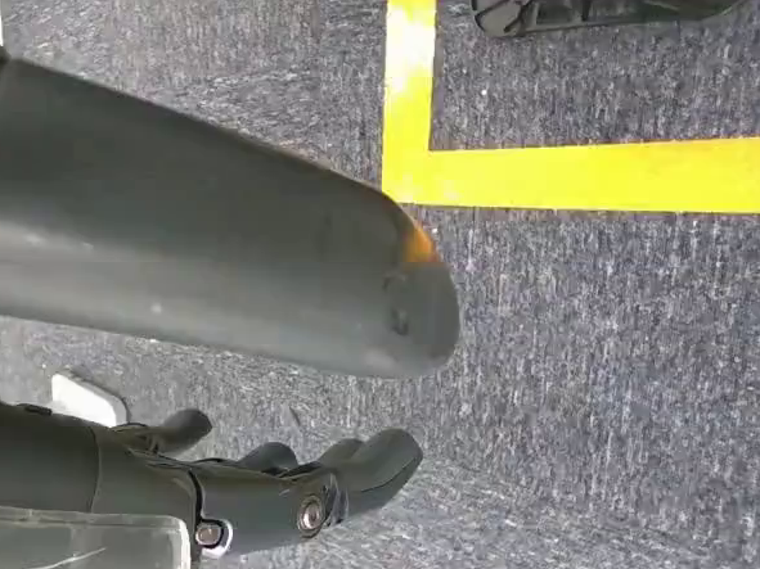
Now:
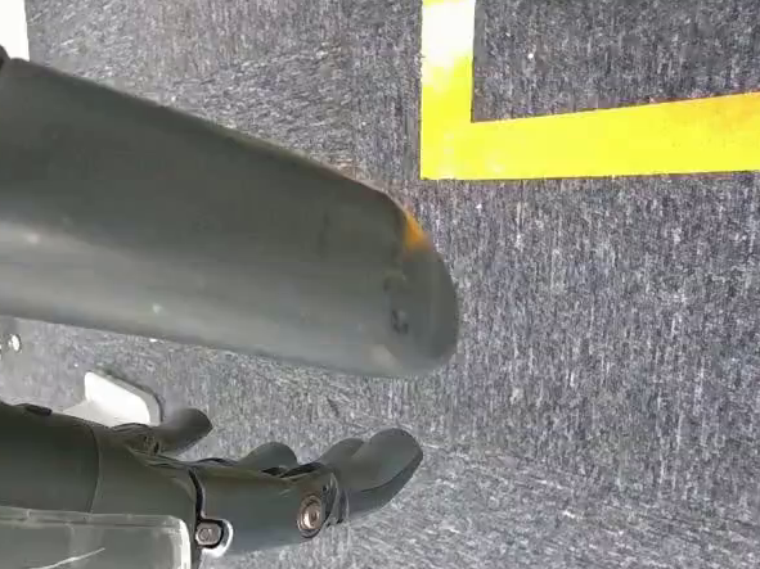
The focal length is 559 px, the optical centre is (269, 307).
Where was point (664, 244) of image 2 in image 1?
[599, 275]
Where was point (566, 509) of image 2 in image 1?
[508, 518]
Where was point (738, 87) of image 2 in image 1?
[664, 136]
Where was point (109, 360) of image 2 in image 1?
[77, 362]
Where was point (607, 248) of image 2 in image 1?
[549, 275]
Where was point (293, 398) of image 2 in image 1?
[257, 406]
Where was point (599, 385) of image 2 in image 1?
[540, 403]
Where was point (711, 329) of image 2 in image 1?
[638, 354]
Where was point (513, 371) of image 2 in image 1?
[463, 387]
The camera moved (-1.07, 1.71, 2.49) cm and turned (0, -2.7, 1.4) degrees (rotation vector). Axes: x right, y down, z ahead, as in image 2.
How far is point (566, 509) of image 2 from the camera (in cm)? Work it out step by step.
Same point in image 1: (508, 518)
Lens distortion: small
Without the rotation = (508, 518) rotated by (0, 2.7, -1.4) degrees = (545, 516)
Shift in x = 545 - 566 = -21 px
Pixels from centre = 545 - 269 = 276 px
Depth = (focal length * move right - pixels from centre * move ahead) / shift = (559 * (-1.07) - 276 * 2.49) / (-21) = (-598.13 - 687.24) / (-21) = -1285.37 / (-21) = 61.2 cm
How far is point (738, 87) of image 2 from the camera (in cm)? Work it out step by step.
Same point in image 1: (664, 136)
Lens distortion: small
Without the rotation = (664, 136) rotated by (0, 2.7, -1.4) degrees = (700, 120)
Shift in x = 700 - 738 = -38 px
Pixels from centre = 700 - 269 = 431 px
Depth = (focal length * move right - pixels from centre * move ahead) / shift = (559 * (-1.07) - 431 * 2.49) / (-38) = (-598.13 - 1073.19) / (-38) = -1671.32 / (-38) = 44.0 cm
